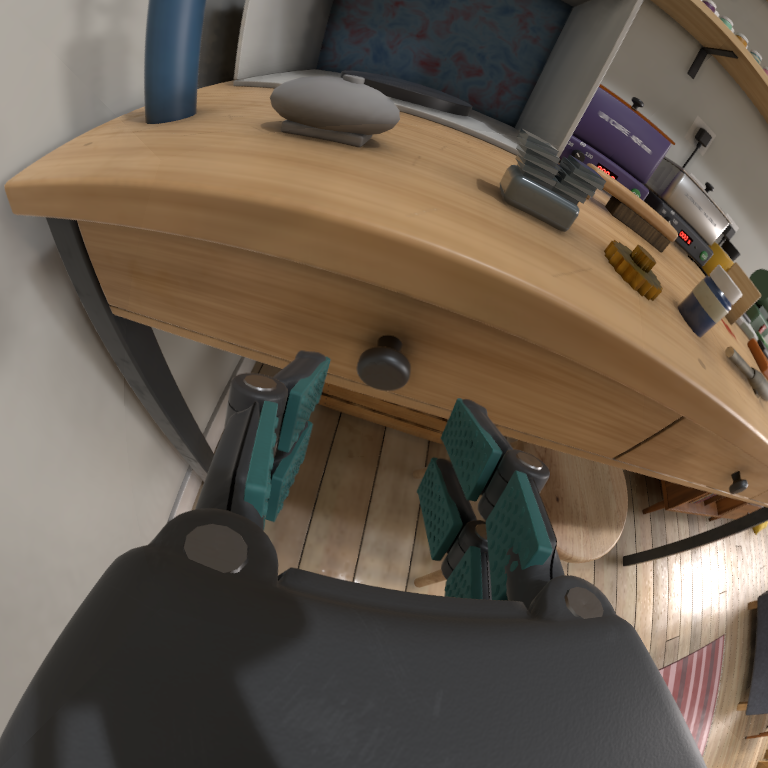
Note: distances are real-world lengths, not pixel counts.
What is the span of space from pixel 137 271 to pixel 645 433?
386 mm

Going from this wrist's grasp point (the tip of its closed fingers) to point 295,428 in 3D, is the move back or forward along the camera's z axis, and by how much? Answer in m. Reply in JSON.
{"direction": "back", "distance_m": 0.033}

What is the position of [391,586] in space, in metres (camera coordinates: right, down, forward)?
(0.019, 0.513, 0.730)

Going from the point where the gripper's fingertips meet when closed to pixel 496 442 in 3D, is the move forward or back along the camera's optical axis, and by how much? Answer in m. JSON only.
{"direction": "back", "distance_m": 0.023}

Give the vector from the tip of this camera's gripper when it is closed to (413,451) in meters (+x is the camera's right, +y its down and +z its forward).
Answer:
(0.089, 0.173, 0.828)

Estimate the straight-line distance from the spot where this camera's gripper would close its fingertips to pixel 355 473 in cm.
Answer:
78.2

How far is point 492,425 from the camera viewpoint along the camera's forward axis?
0.12m

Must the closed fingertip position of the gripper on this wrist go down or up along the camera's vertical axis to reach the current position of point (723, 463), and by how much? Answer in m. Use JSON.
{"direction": "down", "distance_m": 0.062}

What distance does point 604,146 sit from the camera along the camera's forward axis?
30.9 centimetres

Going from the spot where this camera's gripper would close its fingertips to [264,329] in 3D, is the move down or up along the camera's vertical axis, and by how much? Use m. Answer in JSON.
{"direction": "up", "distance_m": 0.058}

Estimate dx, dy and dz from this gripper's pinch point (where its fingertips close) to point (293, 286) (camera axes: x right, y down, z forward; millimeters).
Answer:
(-44, -75, 33)

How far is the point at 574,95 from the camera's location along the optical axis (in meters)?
0.21

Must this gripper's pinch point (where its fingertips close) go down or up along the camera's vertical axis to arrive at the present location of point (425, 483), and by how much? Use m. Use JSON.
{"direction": "down", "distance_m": 0.020}

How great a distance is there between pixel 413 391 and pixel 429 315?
2.65 inches

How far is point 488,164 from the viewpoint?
0.663 feet

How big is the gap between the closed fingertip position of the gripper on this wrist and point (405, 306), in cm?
7.2

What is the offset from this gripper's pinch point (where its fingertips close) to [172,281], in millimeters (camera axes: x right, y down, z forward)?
(-127, -88, 42)

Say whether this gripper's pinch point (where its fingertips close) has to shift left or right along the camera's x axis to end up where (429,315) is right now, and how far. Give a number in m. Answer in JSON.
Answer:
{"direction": "right", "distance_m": 0.025}

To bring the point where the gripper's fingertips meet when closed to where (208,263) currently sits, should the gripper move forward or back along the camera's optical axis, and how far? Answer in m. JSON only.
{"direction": "forward", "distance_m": 0.027}
